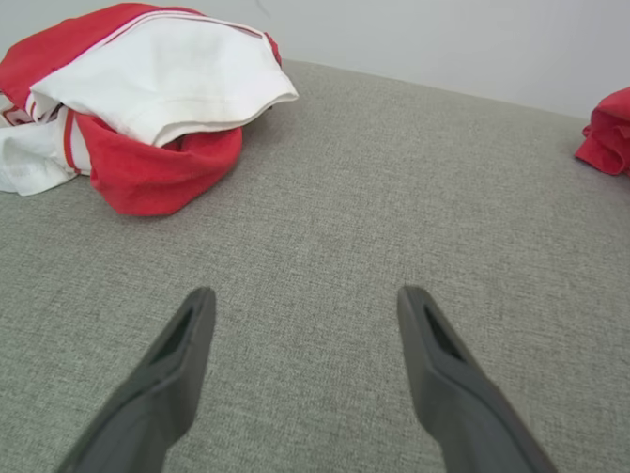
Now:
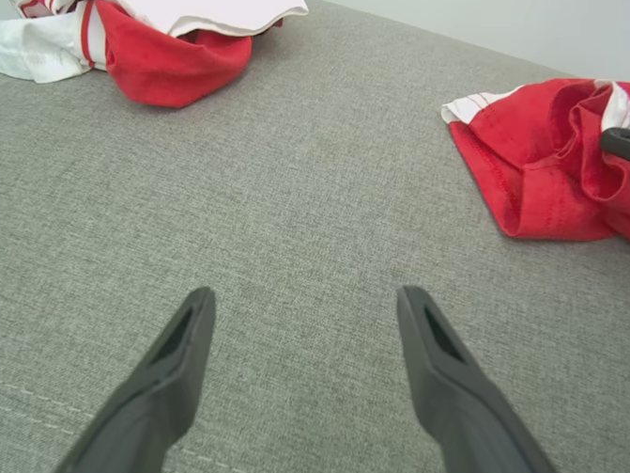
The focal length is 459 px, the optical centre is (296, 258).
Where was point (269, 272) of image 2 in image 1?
[277, 407]
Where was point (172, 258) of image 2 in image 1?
hidden
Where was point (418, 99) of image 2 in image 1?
[419, 174]
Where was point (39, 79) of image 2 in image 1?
[24, 192]
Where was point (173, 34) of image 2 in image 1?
[158, 144]
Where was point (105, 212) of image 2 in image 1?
[95, 348]
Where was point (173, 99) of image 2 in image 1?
[163, 206]
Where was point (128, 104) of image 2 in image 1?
[116, 216]
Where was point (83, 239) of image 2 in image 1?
[72, 384]
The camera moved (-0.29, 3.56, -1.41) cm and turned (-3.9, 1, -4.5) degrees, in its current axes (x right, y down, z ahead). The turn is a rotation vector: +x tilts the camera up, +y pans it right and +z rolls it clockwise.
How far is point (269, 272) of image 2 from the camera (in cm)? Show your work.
Match in image 1: (277, 407)
Lens distortion: small
Corrected for the turn = (277, 407) rotated by (3.9, -1, 4.5) degrees = (259, 371)
Disparity in y = 371 - 272 = 99 px
Pixels from centre = 371 - 258 = 113 px
Depth = (focal length * move down - pixels from centre * move ahead) / disparity = (459 * 3.56 - 113 * (-1.41)) / 99 = (1634.04 - (-159.33)) / 99 = 1793.37 / 99 = 18.1 cm
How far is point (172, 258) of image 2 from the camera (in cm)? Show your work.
Match in image 1: hidden, so can't triangulate
Depth ≈ 18.1 cm
